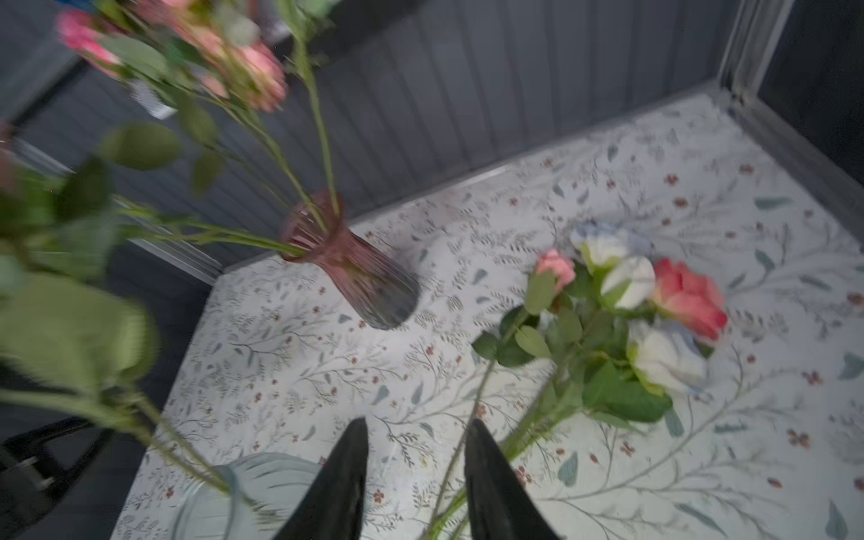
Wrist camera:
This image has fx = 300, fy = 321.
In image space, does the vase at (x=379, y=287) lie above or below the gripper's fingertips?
Above.
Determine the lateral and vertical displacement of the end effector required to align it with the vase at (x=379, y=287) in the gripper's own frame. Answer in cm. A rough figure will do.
Left: 5 cm; down: 13 cm.
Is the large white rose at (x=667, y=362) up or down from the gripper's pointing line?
Down.
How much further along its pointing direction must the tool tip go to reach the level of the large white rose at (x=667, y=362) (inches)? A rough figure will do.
6 in.
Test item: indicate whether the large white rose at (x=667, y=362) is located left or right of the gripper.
Right.
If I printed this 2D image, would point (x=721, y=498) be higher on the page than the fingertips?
No.
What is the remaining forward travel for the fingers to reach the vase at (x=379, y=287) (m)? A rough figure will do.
0.31 m.
